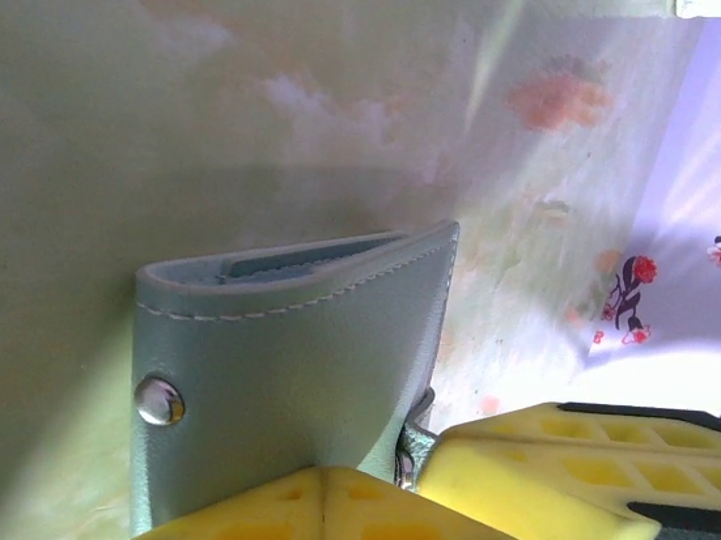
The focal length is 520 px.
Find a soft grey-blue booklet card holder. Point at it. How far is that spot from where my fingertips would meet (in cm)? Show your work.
Where the fingertips would meet: at (321, 461), depth ≈ 9.5 cm
Soft grey-blue booklet card holder: at (296, 352), depth ≈ 7.3 cm
Ahead = object depth − fingertip depth = 7.3 − 9.5 = -2.2 cm
Right of the fingertips ≈ -0.4 cm
Down from the fingertips ≈ -2.2 cm
Straight-line distance = √(ahead² + right² + down²) = √((-2.2)² + (-0.4)² + (-2.2)²) = 3.1 cm
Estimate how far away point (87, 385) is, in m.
0.066
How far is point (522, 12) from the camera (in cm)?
14.0
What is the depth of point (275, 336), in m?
0.069
